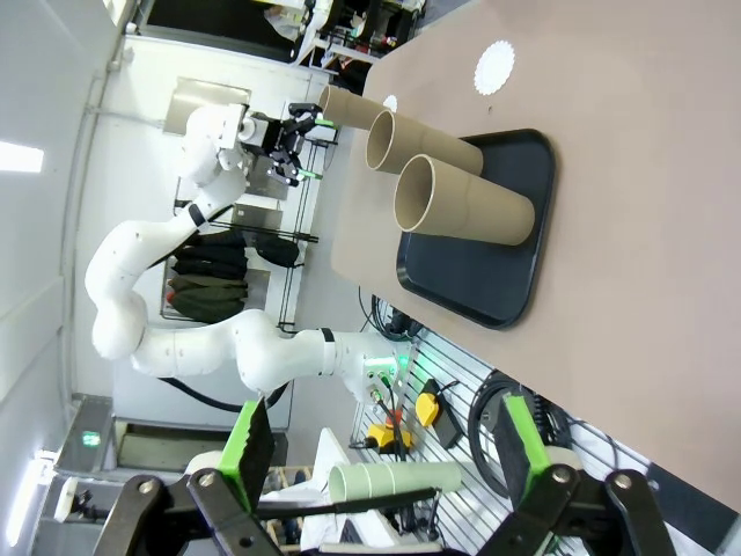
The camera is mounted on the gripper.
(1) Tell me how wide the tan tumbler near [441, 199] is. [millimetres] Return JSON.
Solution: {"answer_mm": 73}
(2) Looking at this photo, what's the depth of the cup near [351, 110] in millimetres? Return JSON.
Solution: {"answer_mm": 860}
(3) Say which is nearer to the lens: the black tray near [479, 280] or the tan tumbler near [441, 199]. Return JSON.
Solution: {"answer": "tan tumbler"}
